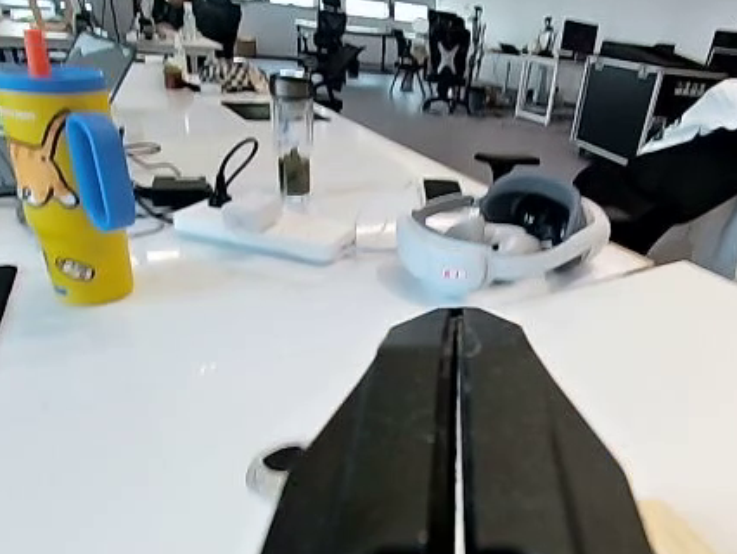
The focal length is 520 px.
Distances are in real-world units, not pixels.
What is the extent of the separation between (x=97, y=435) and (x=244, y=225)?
0.341 metres

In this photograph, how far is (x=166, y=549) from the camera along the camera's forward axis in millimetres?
314

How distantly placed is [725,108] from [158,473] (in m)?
1.776

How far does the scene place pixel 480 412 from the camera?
65 mm

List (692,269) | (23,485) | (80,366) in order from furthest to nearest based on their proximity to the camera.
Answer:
(692,269), (80,366), (23,485)

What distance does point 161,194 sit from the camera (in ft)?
2.737

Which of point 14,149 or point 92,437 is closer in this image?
point 92,437

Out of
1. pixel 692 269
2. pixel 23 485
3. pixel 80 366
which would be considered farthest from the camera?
pixel 692 269

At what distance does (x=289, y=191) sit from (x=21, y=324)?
1.457 ft

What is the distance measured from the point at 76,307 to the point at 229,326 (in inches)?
6.04

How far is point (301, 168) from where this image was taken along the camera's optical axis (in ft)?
2.918

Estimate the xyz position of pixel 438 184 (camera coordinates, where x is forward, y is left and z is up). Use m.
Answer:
(0.974, -0.132, 0.173)

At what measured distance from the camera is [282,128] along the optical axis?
867 millimetres

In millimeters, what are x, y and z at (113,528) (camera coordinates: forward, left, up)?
(328, 145, -146)

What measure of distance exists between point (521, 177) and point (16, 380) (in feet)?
1.959

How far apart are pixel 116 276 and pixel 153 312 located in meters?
0.055

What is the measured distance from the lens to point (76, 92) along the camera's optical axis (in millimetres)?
492

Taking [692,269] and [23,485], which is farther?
[692,269]

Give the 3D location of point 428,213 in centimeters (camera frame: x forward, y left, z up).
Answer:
(68.7, -7.9, 8.3)

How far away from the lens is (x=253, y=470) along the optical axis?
0.364 m

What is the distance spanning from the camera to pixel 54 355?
49.2 cm

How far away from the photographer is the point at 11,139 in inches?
19.96

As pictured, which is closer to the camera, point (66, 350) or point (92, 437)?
point (92, 437)
